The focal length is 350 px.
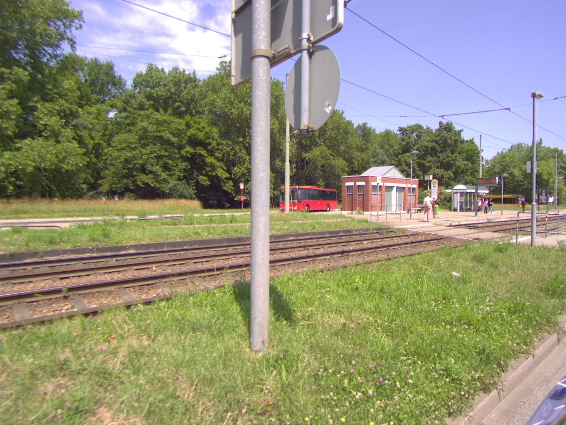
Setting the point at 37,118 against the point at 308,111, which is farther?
the point at 37,118

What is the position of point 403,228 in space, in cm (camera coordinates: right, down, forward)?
(572, 72, 1659)

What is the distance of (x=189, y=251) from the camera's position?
9749mm

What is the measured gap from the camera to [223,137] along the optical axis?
48111mm

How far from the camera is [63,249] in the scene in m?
8.66

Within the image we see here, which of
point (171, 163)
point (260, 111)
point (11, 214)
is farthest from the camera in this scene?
point (171, 163)

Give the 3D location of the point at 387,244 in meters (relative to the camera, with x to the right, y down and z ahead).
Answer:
(3.29, 0.98, 11.04)

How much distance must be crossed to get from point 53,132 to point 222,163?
2088 centimetres

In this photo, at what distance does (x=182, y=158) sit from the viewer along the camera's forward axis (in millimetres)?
44885

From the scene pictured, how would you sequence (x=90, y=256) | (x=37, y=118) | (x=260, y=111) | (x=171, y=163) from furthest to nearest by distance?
1. (x=171, y=163)
2. (x=37, y=118)
3. (x=90, y=256)
4. (x=260, y=111)

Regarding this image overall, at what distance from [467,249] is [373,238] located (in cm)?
519

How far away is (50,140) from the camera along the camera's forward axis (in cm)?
3041

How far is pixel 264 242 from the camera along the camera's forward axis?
11.7m

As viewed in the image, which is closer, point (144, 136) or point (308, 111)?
point (308, 111)

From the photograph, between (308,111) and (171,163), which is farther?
(171,163)

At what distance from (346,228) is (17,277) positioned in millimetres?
11983

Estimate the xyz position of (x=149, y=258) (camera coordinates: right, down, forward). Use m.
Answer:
(-2.93, 0.97, 7.79)

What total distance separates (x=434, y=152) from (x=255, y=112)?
6540cm

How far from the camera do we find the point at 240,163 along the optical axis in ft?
162

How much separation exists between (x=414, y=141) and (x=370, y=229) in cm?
5515

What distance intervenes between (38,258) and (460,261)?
8677mm

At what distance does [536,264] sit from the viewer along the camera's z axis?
638cm

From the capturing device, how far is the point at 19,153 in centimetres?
2663
